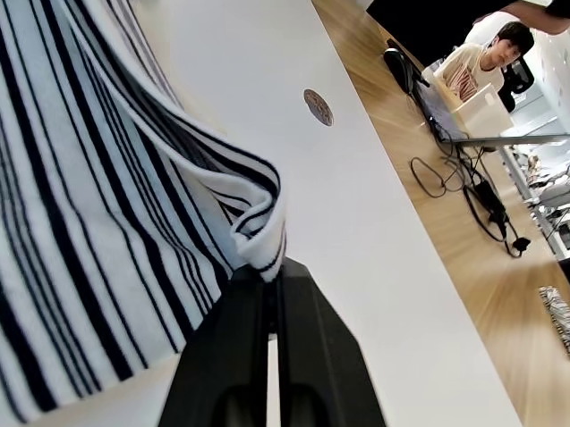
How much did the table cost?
Can't tell from the photo.
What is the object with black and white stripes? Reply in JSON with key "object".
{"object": "cloth"}
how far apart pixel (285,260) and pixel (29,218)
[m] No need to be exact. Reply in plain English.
That's roughly 0.10 metres.
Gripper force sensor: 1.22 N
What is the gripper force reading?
The gripper force sensor reads 1.22 N.
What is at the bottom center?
A black gripper.
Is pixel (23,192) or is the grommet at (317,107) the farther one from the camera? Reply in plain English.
The grommet at (317,107) is farther.
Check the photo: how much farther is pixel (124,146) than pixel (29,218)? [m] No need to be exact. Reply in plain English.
Roughly 0.03 metres farther from the camera.
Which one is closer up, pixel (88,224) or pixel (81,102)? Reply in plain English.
It's pixel (88,224).
